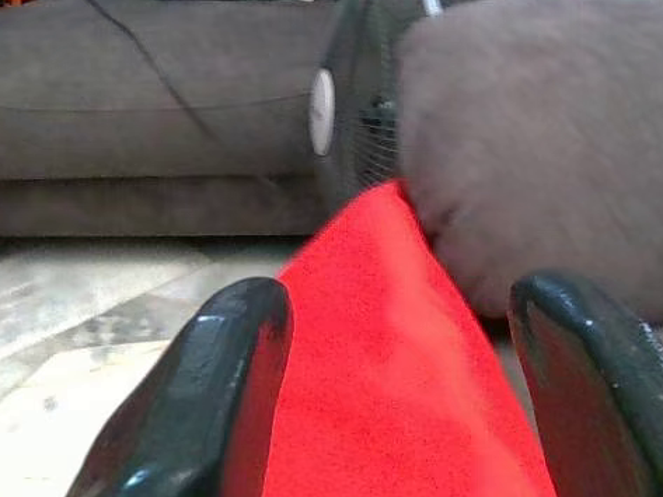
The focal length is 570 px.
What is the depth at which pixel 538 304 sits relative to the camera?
0.289 ft

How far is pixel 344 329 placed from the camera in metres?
0.277

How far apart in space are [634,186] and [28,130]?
0.870 meters

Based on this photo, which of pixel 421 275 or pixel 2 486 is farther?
pixel 2 486

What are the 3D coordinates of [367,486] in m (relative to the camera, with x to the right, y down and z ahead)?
(0.013, 0.086, 0.204)

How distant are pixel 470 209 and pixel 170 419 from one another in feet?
0.865

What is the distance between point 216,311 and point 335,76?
0.599m

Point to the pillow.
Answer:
(387, 408)

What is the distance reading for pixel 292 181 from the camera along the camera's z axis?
943mm

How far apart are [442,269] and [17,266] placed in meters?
1.003

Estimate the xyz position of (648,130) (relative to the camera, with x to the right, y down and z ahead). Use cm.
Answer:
(17.1, -6.4, 29.6)

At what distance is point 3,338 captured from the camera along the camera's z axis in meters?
0.925

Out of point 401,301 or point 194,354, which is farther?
point 401,301

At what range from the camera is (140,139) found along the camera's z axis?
2.907ft

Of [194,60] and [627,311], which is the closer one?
[627,311]

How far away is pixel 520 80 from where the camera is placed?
1.048 feet

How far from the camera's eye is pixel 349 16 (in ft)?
2.194

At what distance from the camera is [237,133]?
878 millimetres
